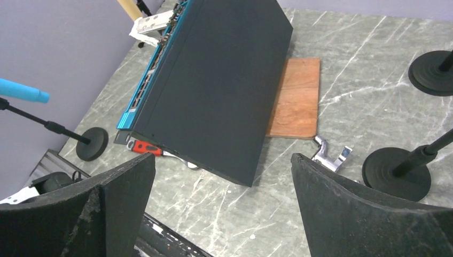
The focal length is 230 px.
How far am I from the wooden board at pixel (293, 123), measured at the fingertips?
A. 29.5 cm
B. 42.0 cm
B
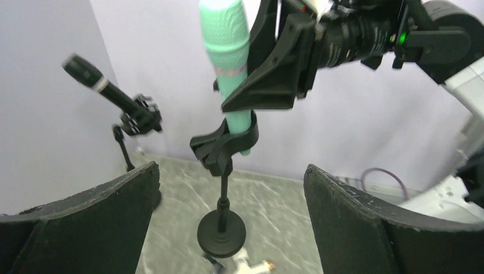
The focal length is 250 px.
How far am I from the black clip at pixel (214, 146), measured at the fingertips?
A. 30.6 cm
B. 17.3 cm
B
